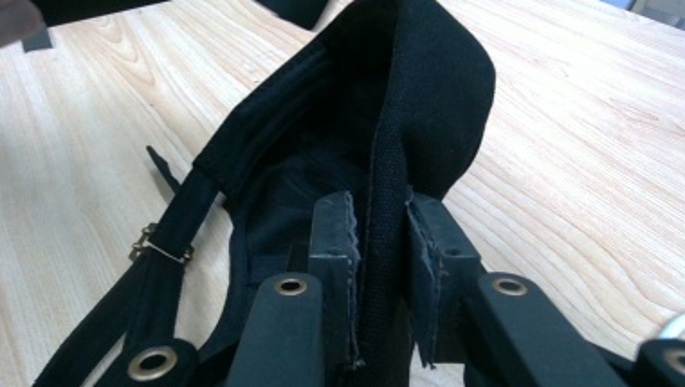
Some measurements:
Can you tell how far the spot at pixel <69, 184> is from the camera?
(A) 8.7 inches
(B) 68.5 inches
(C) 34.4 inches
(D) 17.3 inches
A
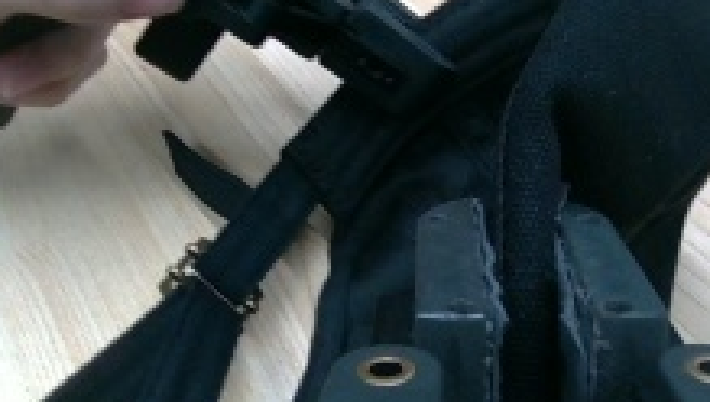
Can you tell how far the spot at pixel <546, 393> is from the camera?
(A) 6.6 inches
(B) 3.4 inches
B
